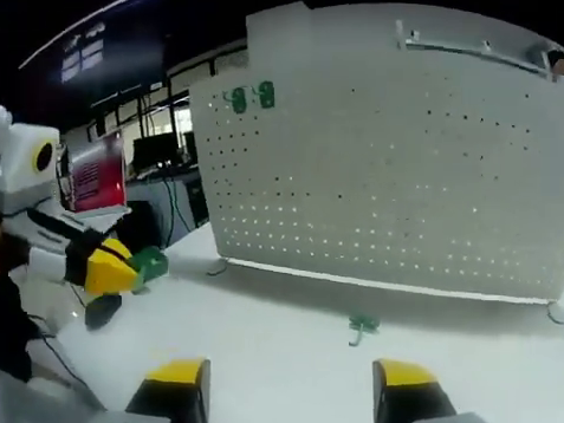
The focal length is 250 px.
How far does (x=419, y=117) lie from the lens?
278 millimetres

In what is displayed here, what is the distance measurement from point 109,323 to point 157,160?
2.702 m

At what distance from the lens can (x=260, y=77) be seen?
1.153 ft

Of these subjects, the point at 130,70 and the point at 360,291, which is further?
the point at 130,70

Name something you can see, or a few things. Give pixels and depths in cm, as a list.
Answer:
- pegboard (403, 156): 30.5 cm
- table (284, 392): 22.4 cm

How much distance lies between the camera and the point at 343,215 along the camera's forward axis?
375mm

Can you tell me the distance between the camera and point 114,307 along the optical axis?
382mm

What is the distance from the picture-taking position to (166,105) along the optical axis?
415.9cm

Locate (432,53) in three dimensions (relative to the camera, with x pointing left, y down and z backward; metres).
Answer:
(-0.191, -0.217, -0.236)

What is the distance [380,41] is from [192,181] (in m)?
2.463

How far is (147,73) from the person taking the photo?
49.6 cm

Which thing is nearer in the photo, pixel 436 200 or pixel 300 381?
pixel 300 381

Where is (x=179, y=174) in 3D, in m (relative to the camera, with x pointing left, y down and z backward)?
(0.986, -0.380, -2.257)

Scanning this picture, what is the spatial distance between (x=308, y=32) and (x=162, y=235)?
279.0 centimetres

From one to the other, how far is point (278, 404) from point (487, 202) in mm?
375

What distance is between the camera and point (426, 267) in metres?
0.338

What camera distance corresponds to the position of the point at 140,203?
7.428ft

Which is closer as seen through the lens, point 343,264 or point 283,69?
point 283,69
